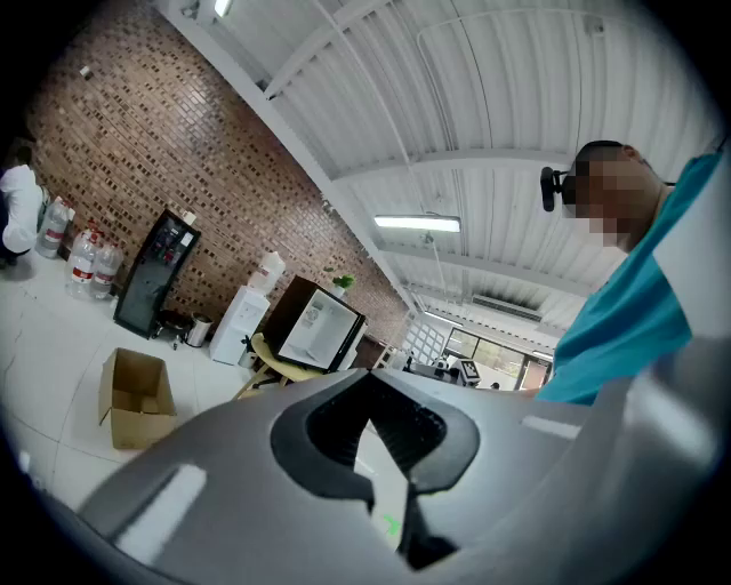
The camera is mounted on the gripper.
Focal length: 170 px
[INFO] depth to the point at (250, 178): 166 centimeters
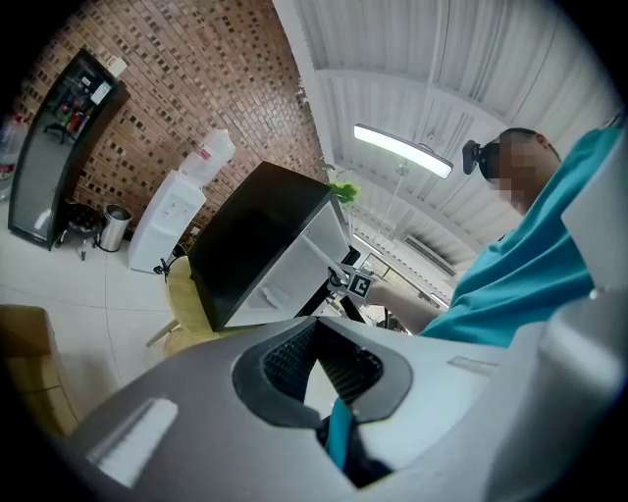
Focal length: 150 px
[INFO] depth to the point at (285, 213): 38 centimeters
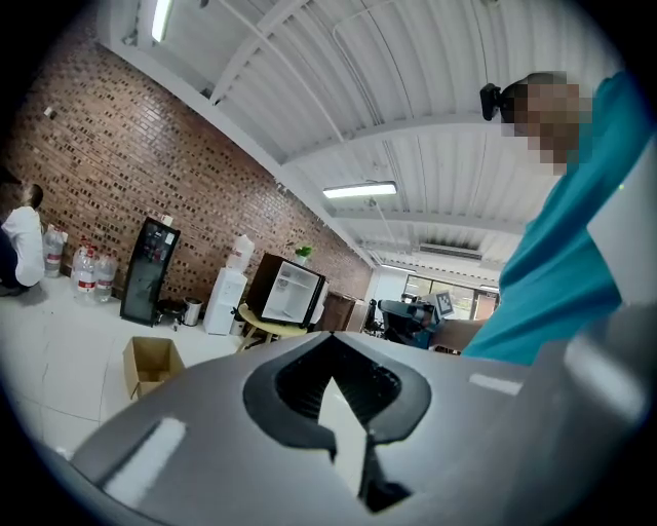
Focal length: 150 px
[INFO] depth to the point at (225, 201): 163 centimeters
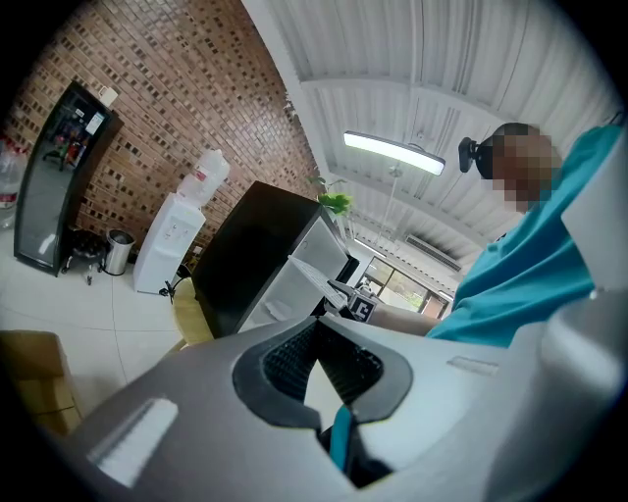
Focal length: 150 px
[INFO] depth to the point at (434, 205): 223 centimeters
